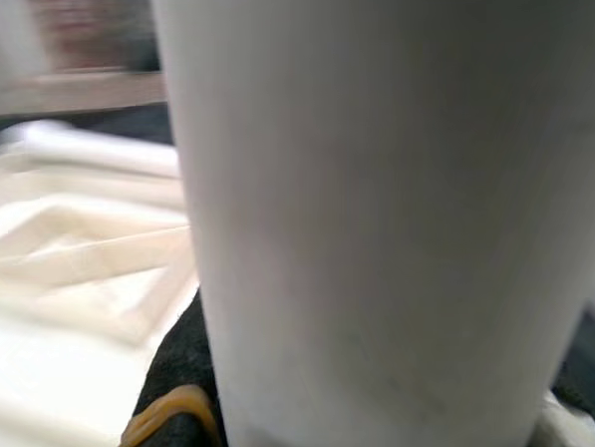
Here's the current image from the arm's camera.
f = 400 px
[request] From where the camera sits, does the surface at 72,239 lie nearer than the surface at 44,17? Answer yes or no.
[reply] yes
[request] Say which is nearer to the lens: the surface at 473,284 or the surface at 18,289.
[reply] the surface at 473,284
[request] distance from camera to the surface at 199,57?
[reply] 4.7 cm
